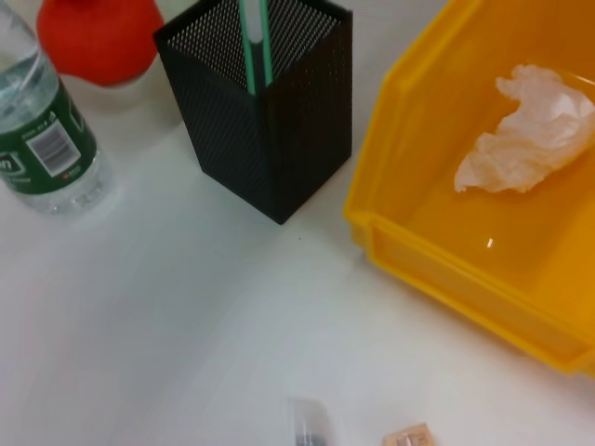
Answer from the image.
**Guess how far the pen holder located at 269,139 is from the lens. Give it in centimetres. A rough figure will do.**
Somewhere near 28 centimetres.

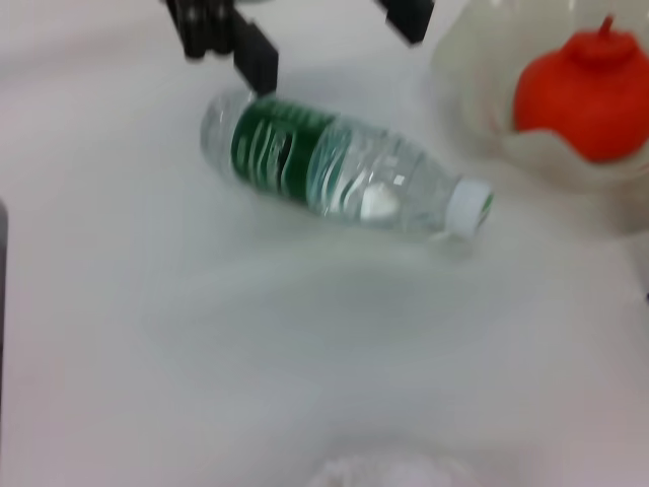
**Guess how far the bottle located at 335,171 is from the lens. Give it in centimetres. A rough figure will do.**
Somewhere near 34 centimetres.

